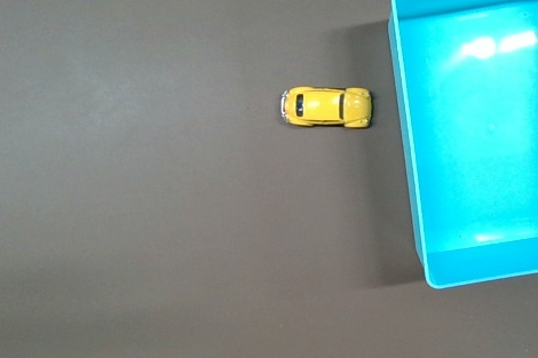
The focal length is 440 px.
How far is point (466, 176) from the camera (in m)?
0.575
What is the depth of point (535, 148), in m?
0.569
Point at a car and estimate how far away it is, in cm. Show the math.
Pixel: (326, 105)
Edges: (280, 106), (372, 108)
Span in pixels = √((372 − 280)² + (108 − 106)²) = 92 px
Real span ≈ 11.2 cm
Distance = focal length × real span ÷ span in pixels = 440 × 11.2 ÷ 92 = 53.6 cm
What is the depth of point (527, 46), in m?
0.545
